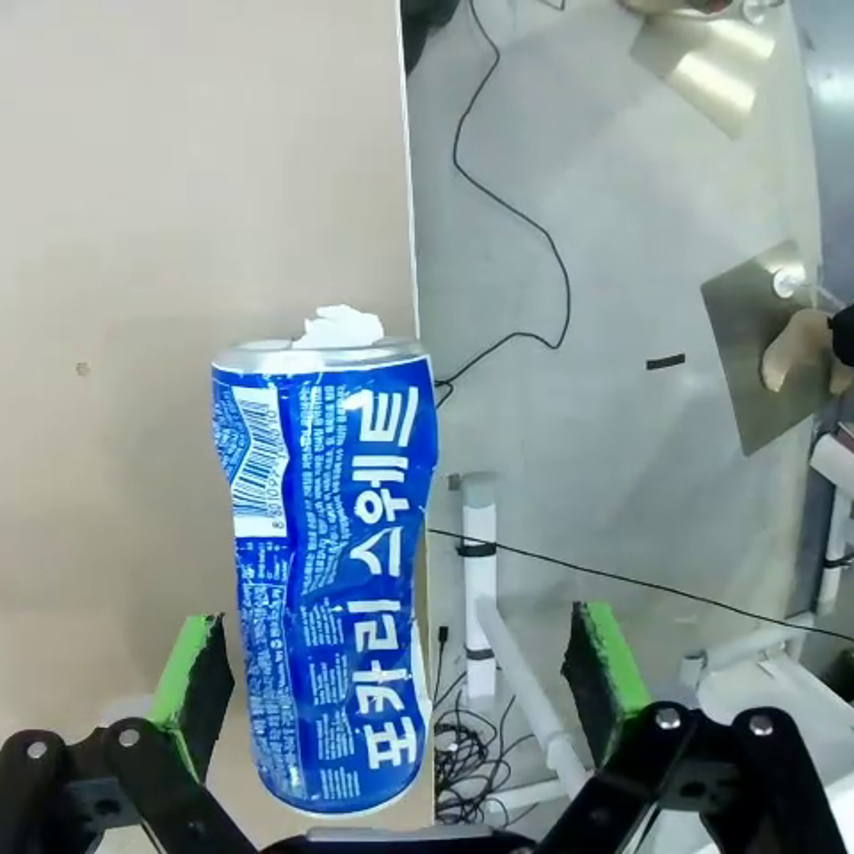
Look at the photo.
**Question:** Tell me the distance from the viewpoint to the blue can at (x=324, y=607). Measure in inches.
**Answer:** 5.8 inches from the camera.

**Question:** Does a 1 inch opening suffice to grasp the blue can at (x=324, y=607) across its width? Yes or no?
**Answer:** no

